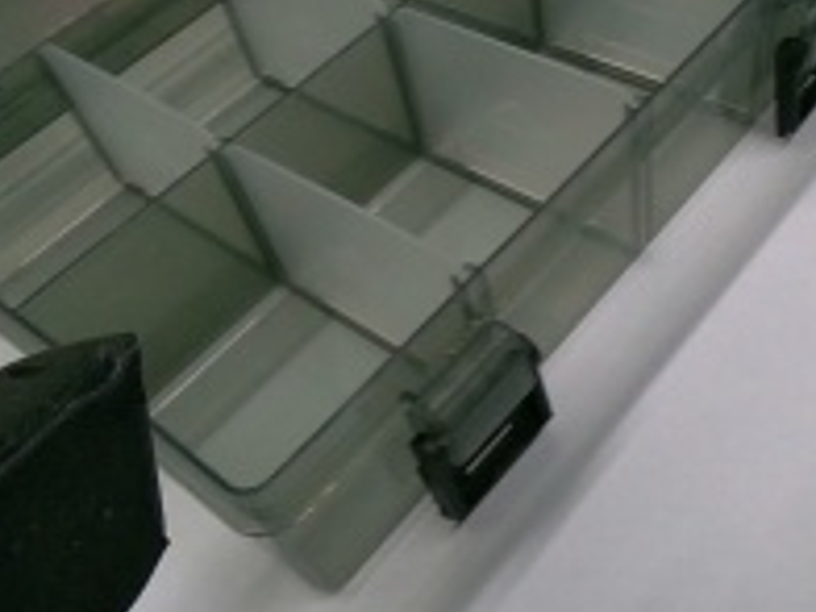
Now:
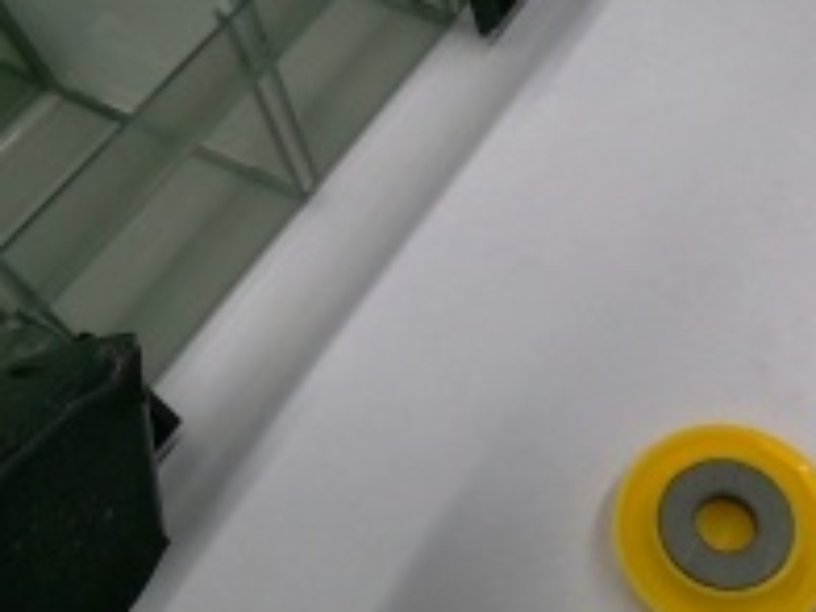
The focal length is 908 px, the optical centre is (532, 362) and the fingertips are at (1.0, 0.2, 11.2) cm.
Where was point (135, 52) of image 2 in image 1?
[521, 130]
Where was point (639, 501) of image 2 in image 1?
out of view
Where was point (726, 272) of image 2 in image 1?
out of view
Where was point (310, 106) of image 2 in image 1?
[655, 184]
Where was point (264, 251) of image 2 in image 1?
[604, 293]
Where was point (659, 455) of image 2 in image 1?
out of view
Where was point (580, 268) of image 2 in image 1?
out of view
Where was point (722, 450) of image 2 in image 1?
out of view
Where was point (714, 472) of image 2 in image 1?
out of view
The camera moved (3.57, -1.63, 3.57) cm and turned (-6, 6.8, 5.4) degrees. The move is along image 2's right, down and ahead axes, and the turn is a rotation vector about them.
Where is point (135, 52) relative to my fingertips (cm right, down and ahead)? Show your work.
Same point in image 1: (521, 130)
Lens distortion: small
Corrected for the turn = (521, 130) rotated by (6, -6.8, -5.4) degrees = (383, 30)
Disparity in x = 383 - 135 = 248 px
Pixels from centre = 383 - 532 = -149 px
Depth = (focal length * move right - pixels from centre * move ahead) / disparity = (908 * 3.57 - (-149) * 3.57) / 248 = (3241.56 - (-531.93)) / 248 = 3773.49 / 248 = 15.2 cm
Right of the camera = (x - centre x) * depth / focal length = (135 - 532) * 15.2 / 908 = -6.6 cm
Down from the camera = (y - centre y) * depth / focal length = (52 - 362) * 15.2 / 908 = -5.2 cm
Offset = (right, down, depth) - fingertips = (-6.6, -5.2, 15.2) - (1.0, 0.2, 11.2) = (-7.6, -5.4, 4.0) cm
Would closing now pinch that exact spot? no
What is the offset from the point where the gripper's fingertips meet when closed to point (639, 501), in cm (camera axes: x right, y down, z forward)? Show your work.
Same point in image 1: out of view, so can't triangulate
Depth ≈ 12.1 cm
Right of the camera = (x - centre x) * depth / focal length = (639 - 532) * 12.1 / 908 = 1.4 cm
Down from the camera = (y - centre y) * depth / focal length = (501 - 362) * 12.1 / 908 = 1.9 cm
Offset = (right, down, depth) - fingertips = (1.4, 1.9, 12.1) - (1.0, 0.2, 11.2) = (0.4, 1.7, 0.9) cm
Would closing now pinch that exact spot? no
